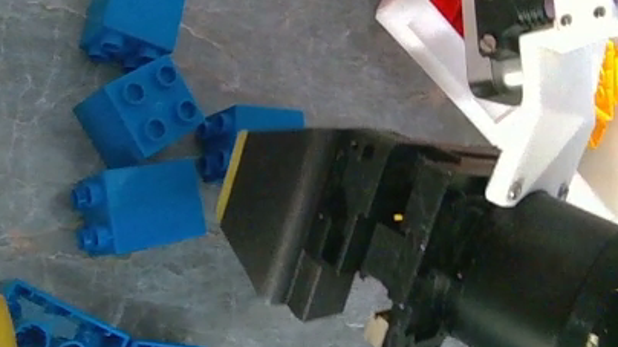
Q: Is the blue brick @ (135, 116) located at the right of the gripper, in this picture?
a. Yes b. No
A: b. No
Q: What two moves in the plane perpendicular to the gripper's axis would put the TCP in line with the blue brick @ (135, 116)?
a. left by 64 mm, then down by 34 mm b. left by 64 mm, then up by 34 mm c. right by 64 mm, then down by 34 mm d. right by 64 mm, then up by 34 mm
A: a. left by 64 mm, then down by 34 mm
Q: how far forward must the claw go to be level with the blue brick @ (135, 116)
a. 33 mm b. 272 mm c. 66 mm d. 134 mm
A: d. 134 mm
